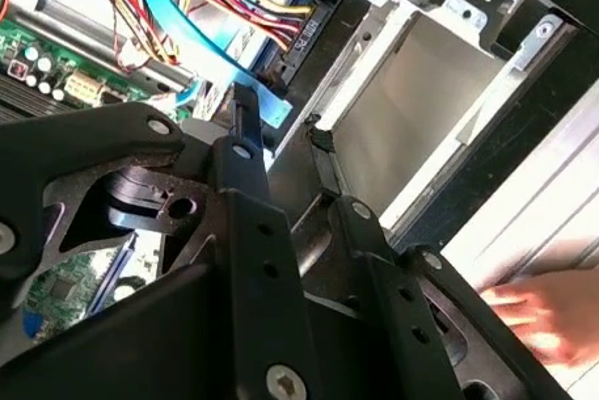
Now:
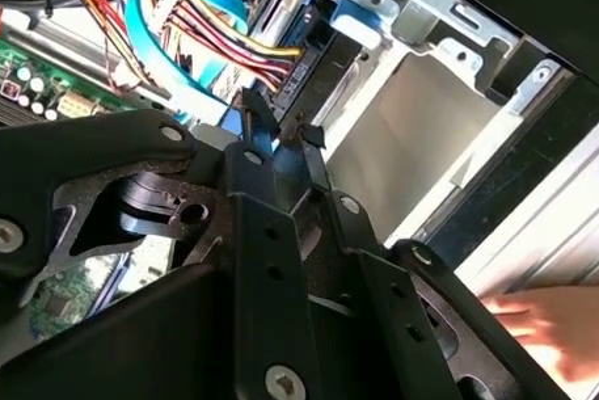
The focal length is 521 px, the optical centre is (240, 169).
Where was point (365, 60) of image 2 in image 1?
[372, 21]
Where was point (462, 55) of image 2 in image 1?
[467, 13]
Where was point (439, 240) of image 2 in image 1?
[446, 197]
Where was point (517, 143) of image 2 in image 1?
[521, 98]
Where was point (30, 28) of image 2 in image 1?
[38, 9]
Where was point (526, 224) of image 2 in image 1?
[526, 206]
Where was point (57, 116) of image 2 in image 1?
[63, 96]
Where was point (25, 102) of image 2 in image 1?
[32, 83]
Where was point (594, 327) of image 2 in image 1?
[595, 307]
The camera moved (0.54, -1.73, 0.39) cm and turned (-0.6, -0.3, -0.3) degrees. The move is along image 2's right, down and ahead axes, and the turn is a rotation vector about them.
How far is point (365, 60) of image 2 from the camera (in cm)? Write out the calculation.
In image 1: (372, 21)
Lens distortion: small
With the camera's turn undone = (372, 21) rotated by (0.6, 0.3, 0.3) degrees = (376, 16)
Parallax in y = 16 - 60 = -44 px
Pixels from centre = 16 - 169 = -153 px
Depth = (focal length * move down - pixels from centre * move ahead) / parallax = (521 * (-1.73) - (-153) * 0.39) / (-44) = (-901.33 - (-59.67)) / (-44) = -841.66 / (-44) = 19.1 cm
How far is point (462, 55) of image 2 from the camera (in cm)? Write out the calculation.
In image 1: (467, 13)
Lens distortion: small
With the camera's turn undone = (467, 13) rotated by (0.6, 0.3, 0.3) degrees = (472, 8)
Parallax in y = 8 - 55 = -47 px
Pixels from centre = 8 - 169 = -161 px
Depth = (focal length * move down - pixels from centre * move ahead) / parallax = (521 * (-1.73) - (-161) * 0.39) / (-47) = (-901.33 - (-62.79)) / (-47) = -838.54 / (-47) = 17.8 cm
